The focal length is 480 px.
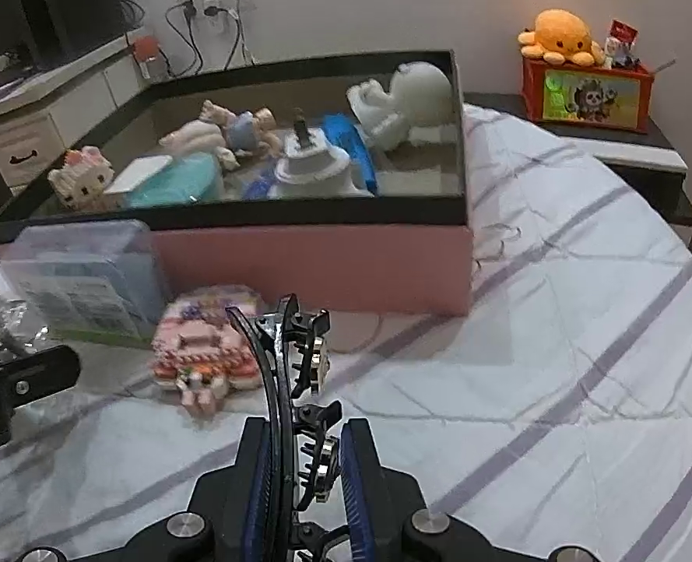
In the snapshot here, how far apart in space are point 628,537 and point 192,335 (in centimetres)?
18.1

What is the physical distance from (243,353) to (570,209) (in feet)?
0.64

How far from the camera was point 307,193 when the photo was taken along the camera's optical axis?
22.6 cm

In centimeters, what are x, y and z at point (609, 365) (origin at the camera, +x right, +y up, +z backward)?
(10.8, -3.2, -17.2)

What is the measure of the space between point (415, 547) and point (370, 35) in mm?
1354

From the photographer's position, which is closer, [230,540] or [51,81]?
[230,540]

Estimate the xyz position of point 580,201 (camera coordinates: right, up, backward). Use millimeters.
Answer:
(139, 48, -258)

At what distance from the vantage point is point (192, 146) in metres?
0.31

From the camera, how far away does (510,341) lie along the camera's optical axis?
19.0 cm

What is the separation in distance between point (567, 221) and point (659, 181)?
923 mm

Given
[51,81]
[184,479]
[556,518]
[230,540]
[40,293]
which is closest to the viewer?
[230,540]

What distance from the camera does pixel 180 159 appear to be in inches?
12.30

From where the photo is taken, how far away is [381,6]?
1147 mm

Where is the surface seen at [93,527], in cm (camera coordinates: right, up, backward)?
(-9.3, -9.2, -14.4)

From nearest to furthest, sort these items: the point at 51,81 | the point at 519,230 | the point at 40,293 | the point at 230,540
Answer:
the point at 230,540 → the point at 40,293 → the point at 519,230 → the point at 51,81

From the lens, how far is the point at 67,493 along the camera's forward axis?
0.511 ft

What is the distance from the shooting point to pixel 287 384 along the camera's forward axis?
11.8 centimetres

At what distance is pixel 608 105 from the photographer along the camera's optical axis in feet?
3.22

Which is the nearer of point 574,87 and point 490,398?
point 490,398

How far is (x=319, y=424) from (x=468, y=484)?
0.211ft

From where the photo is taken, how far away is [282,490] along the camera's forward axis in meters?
0.10

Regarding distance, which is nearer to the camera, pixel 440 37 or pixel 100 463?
pixel 100 463

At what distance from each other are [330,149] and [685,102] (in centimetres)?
140.1
